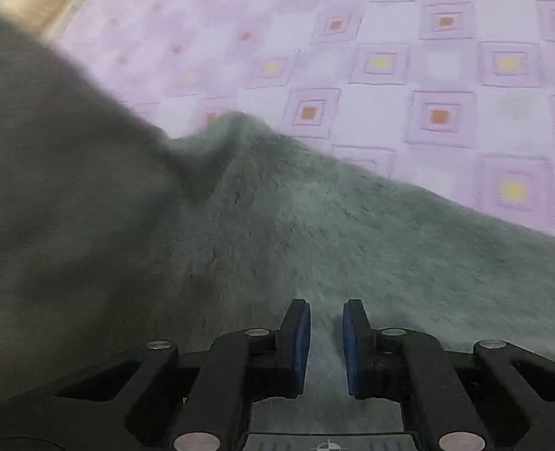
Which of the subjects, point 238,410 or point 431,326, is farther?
point 431,326

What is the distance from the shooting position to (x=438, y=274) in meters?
0.153

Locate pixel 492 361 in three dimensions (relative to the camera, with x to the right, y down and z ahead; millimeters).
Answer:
(41, 27, 77)

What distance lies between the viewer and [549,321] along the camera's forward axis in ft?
0.419

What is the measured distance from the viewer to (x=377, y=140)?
0.686 ft

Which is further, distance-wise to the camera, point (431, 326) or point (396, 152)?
point (396, 152)

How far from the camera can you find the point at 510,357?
7.8cm

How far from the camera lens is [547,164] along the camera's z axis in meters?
0.165

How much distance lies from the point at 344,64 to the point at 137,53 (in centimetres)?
21.9

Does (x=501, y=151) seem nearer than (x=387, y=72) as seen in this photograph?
Yes

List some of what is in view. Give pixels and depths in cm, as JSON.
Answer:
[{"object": "bedsheet", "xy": [513, 5], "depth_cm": 21.3}]

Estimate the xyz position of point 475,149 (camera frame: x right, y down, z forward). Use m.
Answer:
(0.087, -0.033, 0.184)

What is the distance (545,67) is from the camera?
0.186 m

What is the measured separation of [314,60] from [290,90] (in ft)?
0.084

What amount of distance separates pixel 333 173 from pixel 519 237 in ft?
0.296

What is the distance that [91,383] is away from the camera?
0.078m

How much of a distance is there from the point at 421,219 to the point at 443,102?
7.0 centimetres

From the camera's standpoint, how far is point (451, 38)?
0.724 feet
